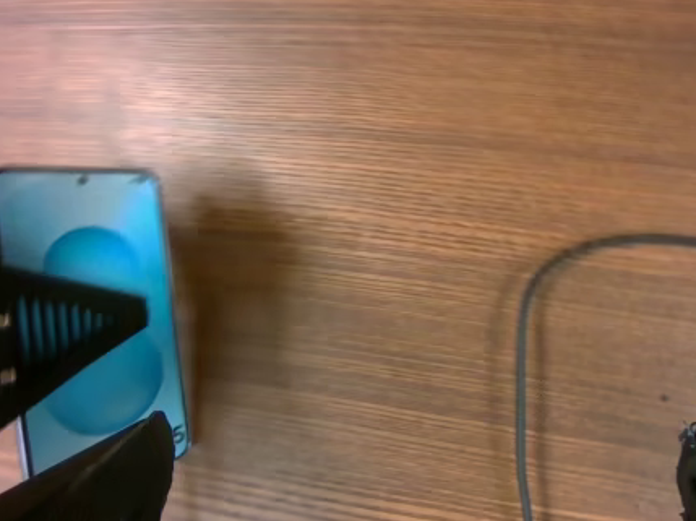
my fingertips and the phone, less than 28 cm apart? Reply YES or NO.
Answer: YES
